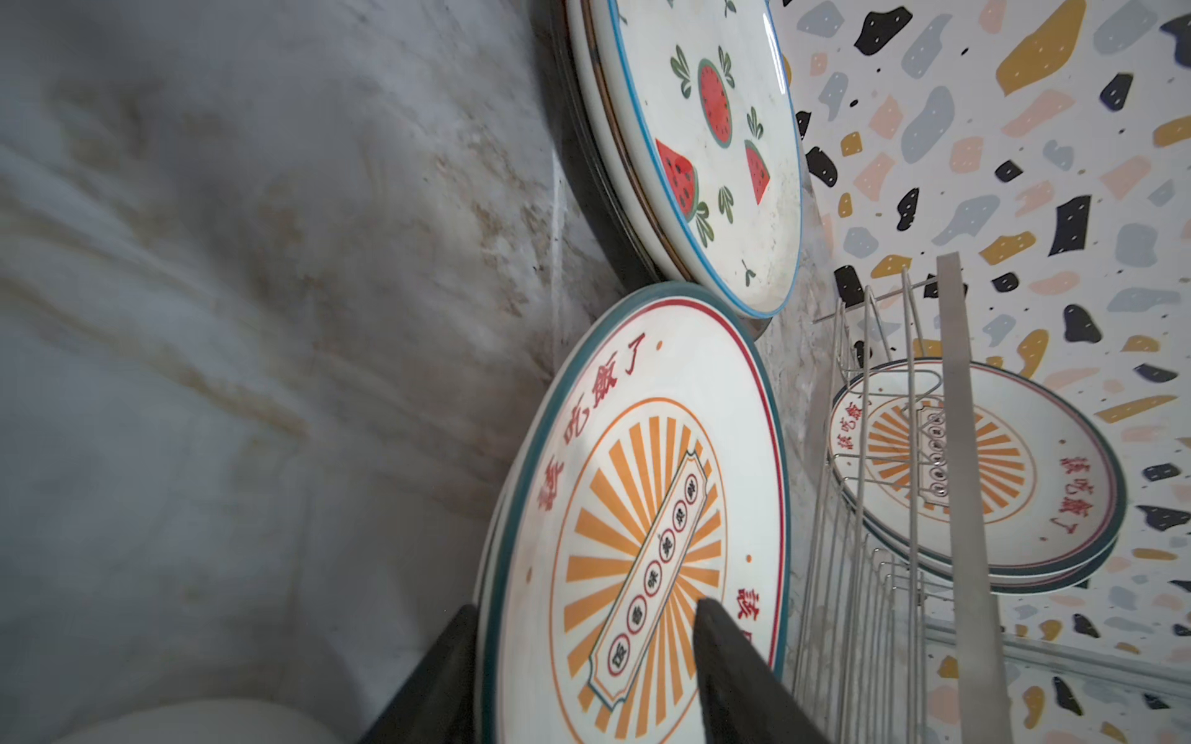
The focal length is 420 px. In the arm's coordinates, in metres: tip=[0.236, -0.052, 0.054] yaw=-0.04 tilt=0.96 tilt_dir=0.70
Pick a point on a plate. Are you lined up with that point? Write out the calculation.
Plate: pixel (642, 518)
Spot straight below the gripper: (519, 606)
Gap right in the picture ~ 0.064 m
Gap up in the picture ~ 0.014 m
Picture right, in the arm's axes = (cos(yaw), sin(yaw)) = (cos(-0.04), sin(-0.04)) = (0.999, -0.040)
Picture up, in the arm's axes = (-sin(yaw), cos(yaw)) = (0.040, 0.999)
Move = gap right * picture right + gap up * picture up = 0.064 * (0.999, -0.040) + 0.014 * (0.040, 0.999) = (0.064, 0.011) m
Goal = tip + move = (0.236, -0.052) + (0.064, 0.011) = (0.300, -0.041) m
Length of the move = sqrt(0.064**2 + 0.011**2) = 0.065 m
Lined up (within 0.02 m)? 0.065 >= 0.02, so no
